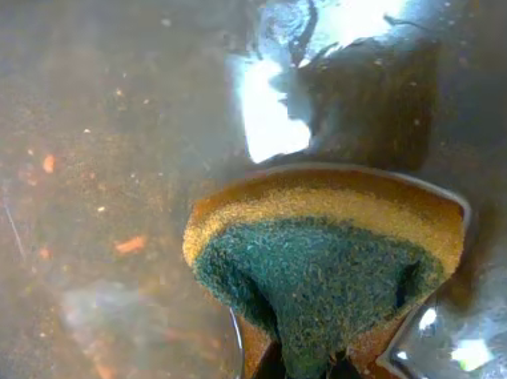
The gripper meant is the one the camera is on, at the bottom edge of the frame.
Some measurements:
How far left/right, up/down and in/out from the fingertips is the sponge located at 325,245 in millimetres? Leave out the unit. Positive means left and down and forward.
=> (-4, -31, -2)
